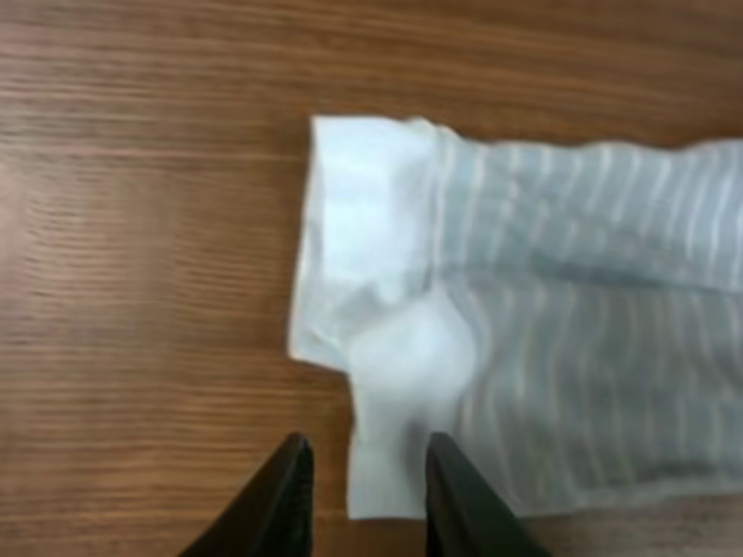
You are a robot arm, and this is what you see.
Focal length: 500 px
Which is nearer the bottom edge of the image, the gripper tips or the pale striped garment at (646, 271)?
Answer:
the gripper tips
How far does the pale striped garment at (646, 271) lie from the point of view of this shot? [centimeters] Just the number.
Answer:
16.0
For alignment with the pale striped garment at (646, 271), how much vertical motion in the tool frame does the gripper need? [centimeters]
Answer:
up: 0.4
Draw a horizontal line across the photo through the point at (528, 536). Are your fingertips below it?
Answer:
no
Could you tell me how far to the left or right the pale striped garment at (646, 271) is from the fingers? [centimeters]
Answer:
right: 8.8
